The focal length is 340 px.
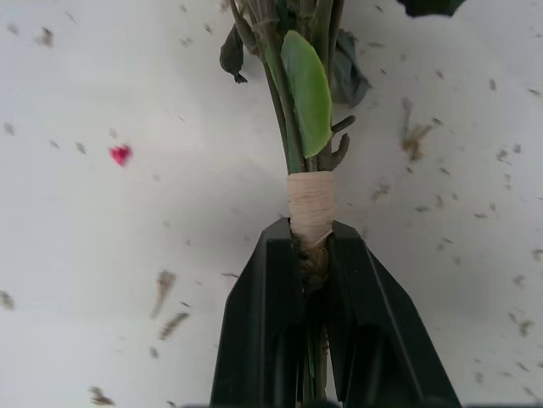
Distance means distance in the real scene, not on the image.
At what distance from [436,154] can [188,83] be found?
95mm

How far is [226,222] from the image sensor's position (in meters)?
0.12

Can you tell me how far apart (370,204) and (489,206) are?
45 millimetres

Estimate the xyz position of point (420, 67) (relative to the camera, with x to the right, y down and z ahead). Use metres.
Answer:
(0.056, -0.052, 0.125)

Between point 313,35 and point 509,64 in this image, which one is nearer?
point 313,35

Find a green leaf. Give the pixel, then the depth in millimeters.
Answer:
(305, 89), 80 millimeters

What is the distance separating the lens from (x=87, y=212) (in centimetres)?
11.8

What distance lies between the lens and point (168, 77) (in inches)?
4.81

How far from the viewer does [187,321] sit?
116 mm

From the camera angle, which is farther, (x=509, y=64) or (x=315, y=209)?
(x=509, y=64)

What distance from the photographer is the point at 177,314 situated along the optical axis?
0.12 metres

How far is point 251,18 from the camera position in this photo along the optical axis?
0.09m

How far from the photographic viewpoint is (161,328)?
0.12m

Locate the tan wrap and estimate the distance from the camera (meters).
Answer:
(310, 205), 0.083 meters

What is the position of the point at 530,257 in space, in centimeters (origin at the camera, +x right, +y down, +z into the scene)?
(9.6, 1.8, 12.1)

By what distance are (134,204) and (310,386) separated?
8.2 centimetres

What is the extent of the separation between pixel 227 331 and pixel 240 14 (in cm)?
8.7

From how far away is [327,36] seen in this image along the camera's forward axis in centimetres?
8.7

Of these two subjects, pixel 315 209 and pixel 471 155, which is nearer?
pixel 315 209
